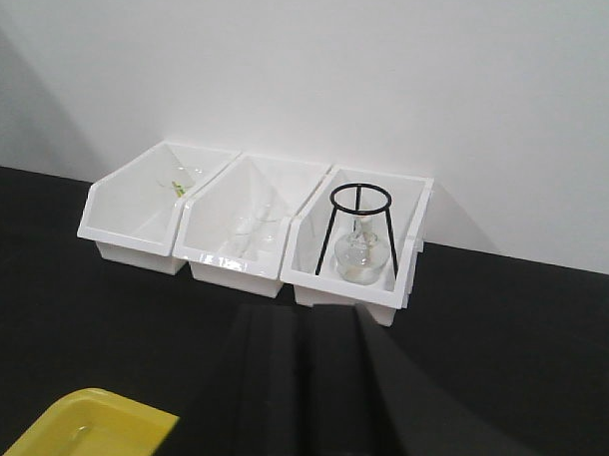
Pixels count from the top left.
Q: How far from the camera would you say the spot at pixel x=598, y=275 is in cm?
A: 72.6
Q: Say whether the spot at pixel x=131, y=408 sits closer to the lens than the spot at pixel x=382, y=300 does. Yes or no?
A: Yes
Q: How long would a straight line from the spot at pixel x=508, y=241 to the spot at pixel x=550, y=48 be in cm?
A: 28.5
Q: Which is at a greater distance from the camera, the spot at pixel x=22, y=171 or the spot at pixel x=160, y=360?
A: spot at pixel x=22, y=171
